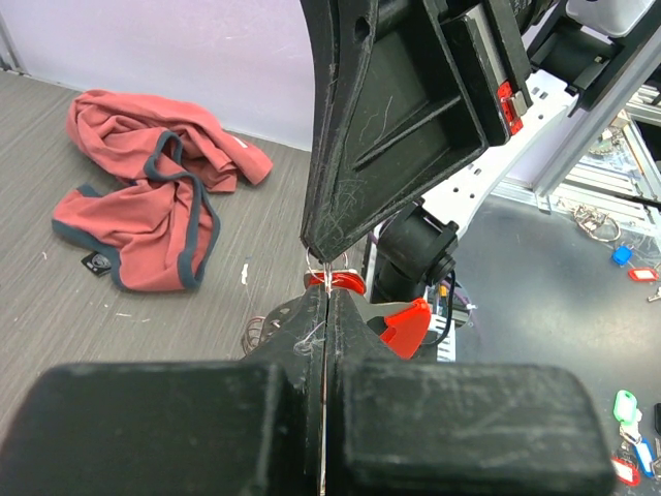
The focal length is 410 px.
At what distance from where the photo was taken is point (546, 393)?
34 millimetres

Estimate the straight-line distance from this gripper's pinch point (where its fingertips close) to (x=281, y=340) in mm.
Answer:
56

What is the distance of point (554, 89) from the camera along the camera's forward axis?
418 millimetres

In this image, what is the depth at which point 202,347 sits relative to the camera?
46.3 centimetres

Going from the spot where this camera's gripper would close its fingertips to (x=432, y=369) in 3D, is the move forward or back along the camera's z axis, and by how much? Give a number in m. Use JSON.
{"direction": "back", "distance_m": 0.114}

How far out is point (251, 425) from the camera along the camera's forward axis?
0.03 metres

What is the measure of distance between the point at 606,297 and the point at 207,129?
2.132ft

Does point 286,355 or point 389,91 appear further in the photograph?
point 389,91

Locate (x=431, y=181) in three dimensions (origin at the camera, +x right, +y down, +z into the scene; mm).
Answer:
(39, -26, 156)

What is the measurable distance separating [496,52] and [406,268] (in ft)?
1.04

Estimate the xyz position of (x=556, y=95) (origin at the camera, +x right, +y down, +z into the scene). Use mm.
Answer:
(235, -160, 416)

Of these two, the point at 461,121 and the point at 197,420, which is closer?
the point at 197,420

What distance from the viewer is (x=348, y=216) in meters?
0.15

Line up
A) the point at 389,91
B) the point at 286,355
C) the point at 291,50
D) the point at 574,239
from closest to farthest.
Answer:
the point at 286,355 < the point at 389,91 < the point at 291,50 < the point at 574,239

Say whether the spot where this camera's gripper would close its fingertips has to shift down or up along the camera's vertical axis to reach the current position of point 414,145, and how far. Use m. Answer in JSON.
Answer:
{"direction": "up", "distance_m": 0.058}

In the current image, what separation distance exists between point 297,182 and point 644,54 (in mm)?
512

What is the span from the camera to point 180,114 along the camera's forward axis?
0.59 metres

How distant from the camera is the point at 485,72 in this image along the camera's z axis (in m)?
0.14

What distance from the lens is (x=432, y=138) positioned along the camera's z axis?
0.16 meters

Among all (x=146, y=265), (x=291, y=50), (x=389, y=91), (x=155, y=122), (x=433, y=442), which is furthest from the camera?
(x=291, y=50)

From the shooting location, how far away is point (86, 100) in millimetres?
574

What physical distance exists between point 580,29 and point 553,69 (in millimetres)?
44

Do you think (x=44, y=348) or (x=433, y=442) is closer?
(x=433, y=442)

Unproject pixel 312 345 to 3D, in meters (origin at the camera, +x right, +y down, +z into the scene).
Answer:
(-0.004, 0.022, 0.091)

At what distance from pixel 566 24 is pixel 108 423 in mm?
524

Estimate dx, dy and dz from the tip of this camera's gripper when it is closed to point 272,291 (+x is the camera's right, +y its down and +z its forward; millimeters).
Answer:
(-73, 37, 373)

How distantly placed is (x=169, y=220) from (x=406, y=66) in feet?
1.51
